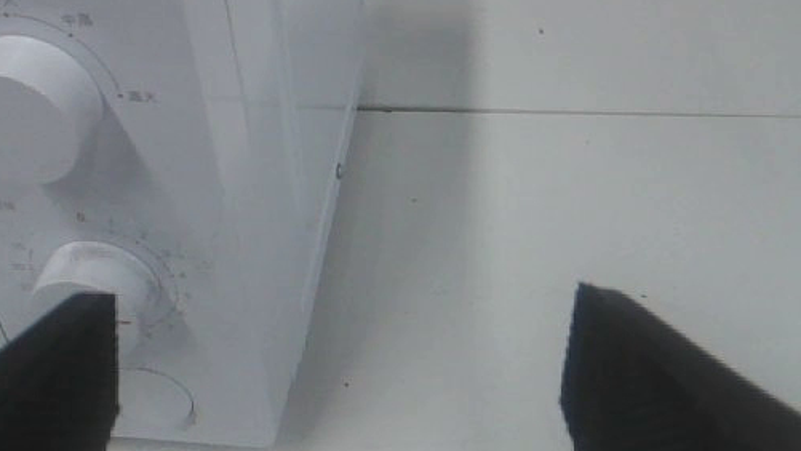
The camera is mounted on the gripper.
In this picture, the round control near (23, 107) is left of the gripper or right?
Left
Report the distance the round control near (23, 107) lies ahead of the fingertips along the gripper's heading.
10 cm
